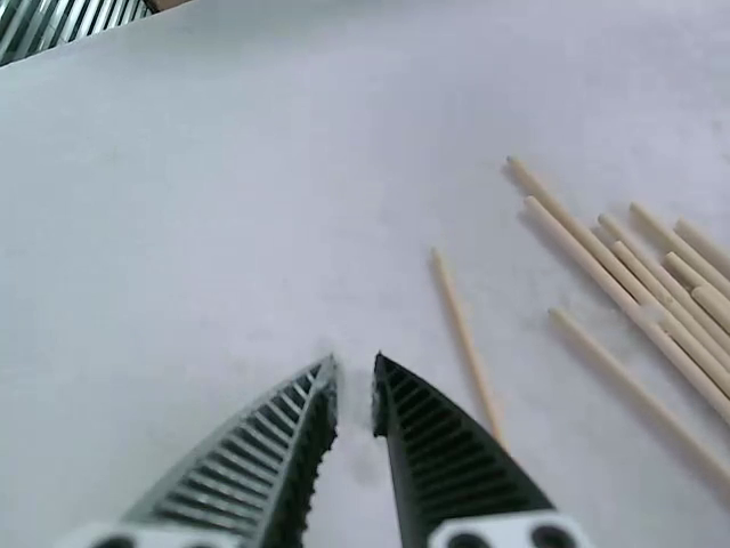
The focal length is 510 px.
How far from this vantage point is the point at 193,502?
0.084 m

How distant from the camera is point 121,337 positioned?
0.270 metres

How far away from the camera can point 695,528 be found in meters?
0.161

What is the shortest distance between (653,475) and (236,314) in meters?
0.186

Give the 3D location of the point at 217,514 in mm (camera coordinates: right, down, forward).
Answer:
(-23, 38, 81)

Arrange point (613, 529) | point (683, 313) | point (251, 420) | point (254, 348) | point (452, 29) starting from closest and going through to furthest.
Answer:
point (251, 420) < point (613, 529) < point (683, 313) < point (254, 348) < point (452, 29)

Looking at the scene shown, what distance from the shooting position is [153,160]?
0.341 m

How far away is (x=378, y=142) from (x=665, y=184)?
143 mm

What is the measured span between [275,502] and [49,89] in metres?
0.468

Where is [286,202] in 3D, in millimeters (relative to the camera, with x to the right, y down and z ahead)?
(-44, -40, 286)

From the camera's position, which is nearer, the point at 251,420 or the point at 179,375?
the point at 251,420

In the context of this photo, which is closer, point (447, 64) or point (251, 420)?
point (251, 420)

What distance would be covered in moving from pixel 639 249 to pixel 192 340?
20.7 cm

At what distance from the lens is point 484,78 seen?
0.290 m

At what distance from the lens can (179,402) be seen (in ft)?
0.784

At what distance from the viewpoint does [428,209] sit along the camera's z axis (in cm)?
25.5

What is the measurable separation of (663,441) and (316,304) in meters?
0.149

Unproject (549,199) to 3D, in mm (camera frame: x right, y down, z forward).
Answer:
(84, -35, 237)

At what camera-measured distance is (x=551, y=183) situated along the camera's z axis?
0.241m

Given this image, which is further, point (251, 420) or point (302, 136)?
point (302, 136)

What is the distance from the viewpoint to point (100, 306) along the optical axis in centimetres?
28.6

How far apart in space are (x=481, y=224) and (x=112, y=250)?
216 millimetres

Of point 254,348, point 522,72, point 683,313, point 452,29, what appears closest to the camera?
point 683,313
